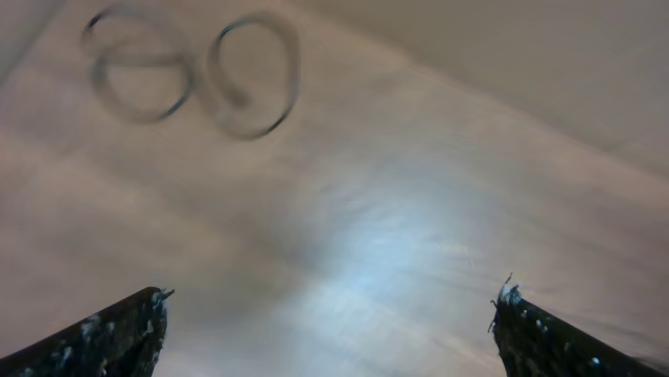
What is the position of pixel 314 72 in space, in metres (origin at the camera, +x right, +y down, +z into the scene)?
(-0.033, -0.180, 0.525)

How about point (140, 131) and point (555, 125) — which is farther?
point (555, 125)

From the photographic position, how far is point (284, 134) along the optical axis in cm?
50.1

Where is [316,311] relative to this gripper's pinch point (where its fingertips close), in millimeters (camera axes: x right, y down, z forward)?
(-25, 132, 365)

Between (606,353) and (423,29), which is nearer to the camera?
(606,353)

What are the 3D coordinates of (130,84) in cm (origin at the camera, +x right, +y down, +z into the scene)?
(-30.0, -15.3, 49.2)

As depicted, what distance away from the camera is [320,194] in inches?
19.29

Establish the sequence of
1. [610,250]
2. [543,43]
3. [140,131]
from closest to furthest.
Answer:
[543,43], [140,131], [610,250]

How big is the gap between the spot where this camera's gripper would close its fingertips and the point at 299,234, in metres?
0.39

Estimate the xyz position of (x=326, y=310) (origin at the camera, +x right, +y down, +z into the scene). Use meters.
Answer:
(-0.012, 0.165, 0.461)

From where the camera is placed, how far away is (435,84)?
0.54 metres

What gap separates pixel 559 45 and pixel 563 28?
0.03 m

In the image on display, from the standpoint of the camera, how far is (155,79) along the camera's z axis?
0.50m

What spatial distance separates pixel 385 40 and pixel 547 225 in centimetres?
38.3

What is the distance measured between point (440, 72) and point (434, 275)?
31.9cm

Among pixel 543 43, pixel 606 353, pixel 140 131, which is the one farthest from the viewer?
pixel 140 131

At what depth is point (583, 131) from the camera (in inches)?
21.33

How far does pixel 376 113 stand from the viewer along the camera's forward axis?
1.717ft

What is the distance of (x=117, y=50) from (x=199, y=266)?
34.2 centimetres

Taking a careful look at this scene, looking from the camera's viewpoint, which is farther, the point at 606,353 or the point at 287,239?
the point at 287,239

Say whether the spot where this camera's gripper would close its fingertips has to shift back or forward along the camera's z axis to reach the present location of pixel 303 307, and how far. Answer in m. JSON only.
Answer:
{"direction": "forward", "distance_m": 0.364}

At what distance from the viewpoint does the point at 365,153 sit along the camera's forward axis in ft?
1.67

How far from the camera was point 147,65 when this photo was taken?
499 mm

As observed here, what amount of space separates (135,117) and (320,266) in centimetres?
33.8

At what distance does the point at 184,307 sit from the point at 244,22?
42.8 centimetres

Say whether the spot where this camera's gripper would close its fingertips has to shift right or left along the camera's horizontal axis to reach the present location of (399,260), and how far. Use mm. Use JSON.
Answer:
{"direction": "right", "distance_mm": 93}

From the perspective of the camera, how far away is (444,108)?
537 millimetres
